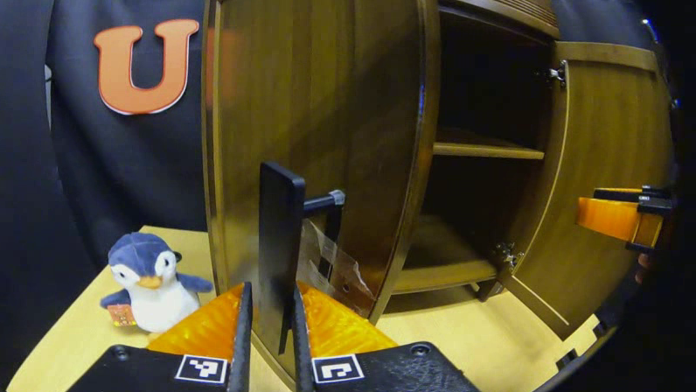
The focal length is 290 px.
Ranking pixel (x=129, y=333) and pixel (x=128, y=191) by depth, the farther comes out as pixel (x=128, y=191).
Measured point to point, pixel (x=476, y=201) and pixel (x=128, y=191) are 893mm apart.
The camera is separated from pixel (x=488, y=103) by 529mm.
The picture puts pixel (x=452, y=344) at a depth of 436mm.
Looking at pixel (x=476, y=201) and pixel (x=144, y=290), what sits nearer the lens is pixel (x=144, y=290).
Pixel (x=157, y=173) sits 593mm from the camera.
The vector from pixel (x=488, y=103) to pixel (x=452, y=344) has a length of 544mm.
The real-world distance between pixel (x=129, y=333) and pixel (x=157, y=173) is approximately 470mm.
